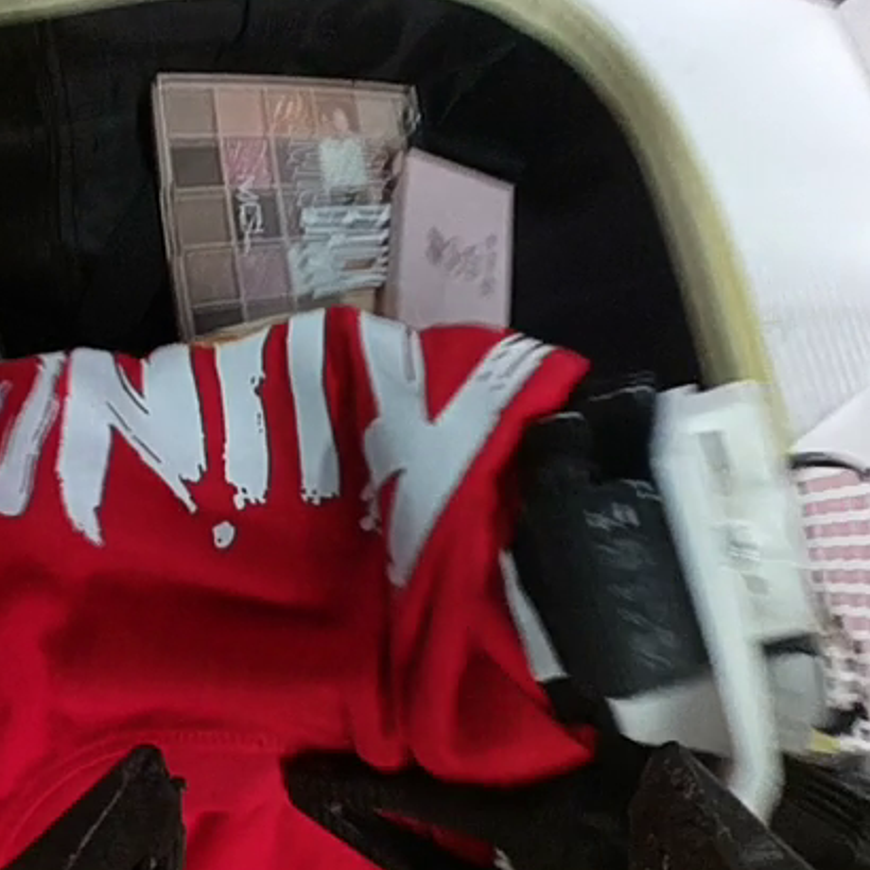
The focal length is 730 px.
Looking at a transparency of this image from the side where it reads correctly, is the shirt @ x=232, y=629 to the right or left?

Left

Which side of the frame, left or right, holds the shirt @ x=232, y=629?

Left

